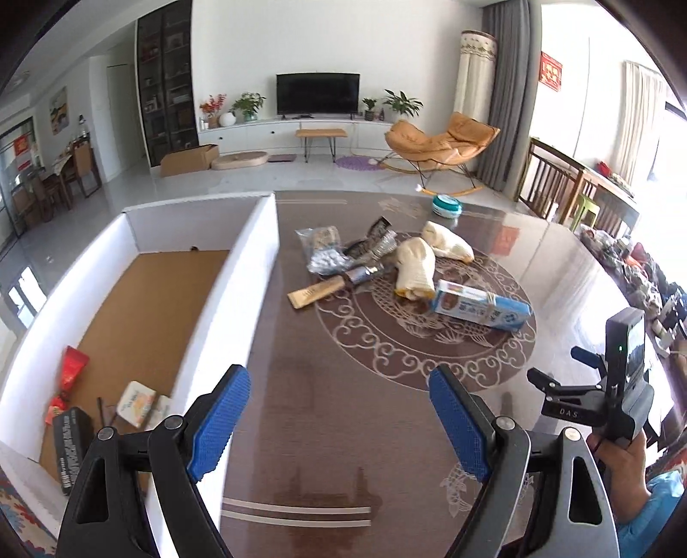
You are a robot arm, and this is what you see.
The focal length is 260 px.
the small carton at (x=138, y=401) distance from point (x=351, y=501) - 25.2cm
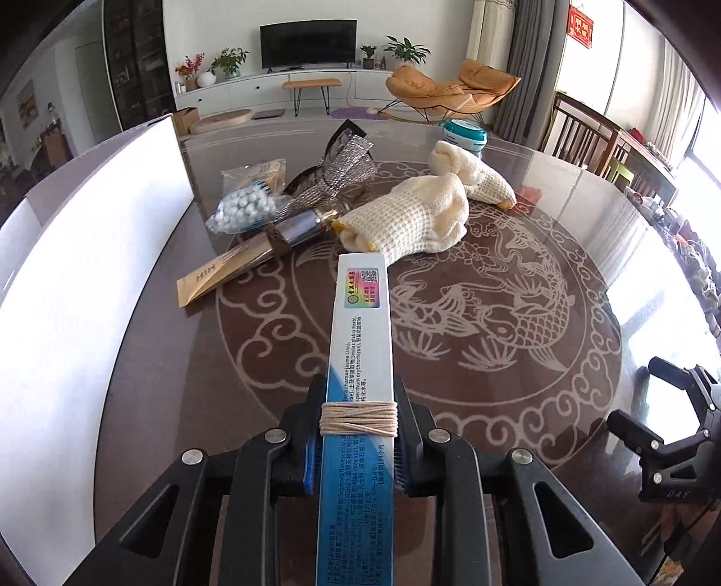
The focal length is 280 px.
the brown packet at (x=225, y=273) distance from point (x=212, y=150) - 29.9cm
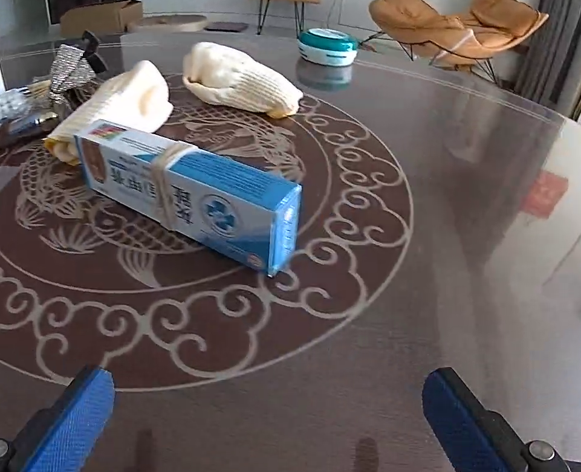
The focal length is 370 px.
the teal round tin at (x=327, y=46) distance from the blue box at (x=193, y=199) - 32.3cm
